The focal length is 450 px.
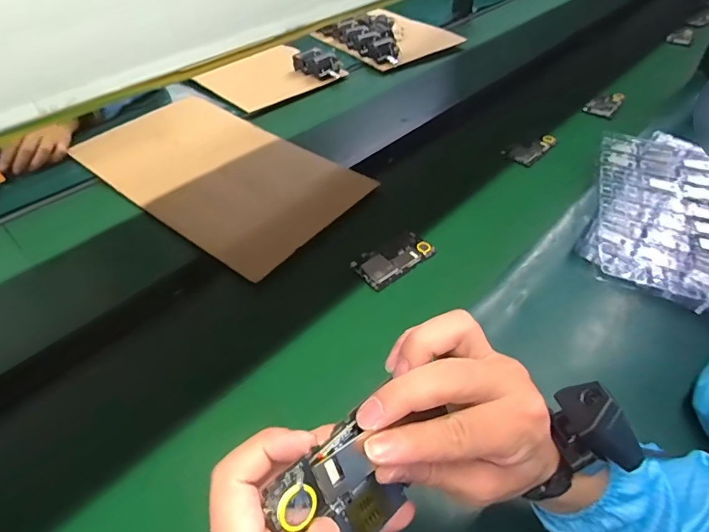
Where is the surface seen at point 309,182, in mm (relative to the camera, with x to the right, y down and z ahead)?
(-77, -143, 769)

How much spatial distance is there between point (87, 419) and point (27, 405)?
2.64 inches

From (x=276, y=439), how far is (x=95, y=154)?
0.809m

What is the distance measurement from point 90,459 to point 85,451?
0.012 m

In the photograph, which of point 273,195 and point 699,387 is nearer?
point 699,387

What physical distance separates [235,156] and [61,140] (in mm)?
318

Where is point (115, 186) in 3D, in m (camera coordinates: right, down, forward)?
(-0.412, -0.137, 0.774)

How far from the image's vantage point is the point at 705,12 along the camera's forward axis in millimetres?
1334

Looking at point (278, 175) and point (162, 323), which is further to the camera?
point (278, 175)

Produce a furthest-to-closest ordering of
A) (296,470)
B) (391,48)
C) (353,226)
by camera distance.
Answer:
(391,48), (353,226), (296,470)

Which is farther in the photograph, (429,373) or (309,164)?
(309,164)

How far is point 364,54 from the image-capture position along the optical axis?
113.8cm

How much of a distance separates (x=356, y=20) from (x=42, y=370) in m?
1.148

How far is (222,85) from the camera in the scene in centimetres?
108.3

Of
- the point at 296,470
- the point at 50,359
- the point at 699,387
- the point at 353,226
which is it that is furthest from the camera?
the point at 353,226

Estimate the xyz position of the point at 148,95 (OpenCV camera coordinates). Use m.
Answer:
(-0.490, -0.406, 1.067)

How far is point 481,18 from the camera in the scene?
4.641 ft

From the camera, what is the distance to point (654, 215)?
68.6 cm

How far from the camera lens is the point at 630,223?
67.8cm

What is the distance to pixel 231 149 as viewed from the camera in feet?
2.810

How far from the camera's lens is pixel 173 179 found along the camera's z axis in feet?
2.615

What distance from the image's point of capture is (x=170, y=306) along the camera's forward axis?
62.6 centimetres

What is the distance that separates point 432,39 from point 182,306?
99.8cm
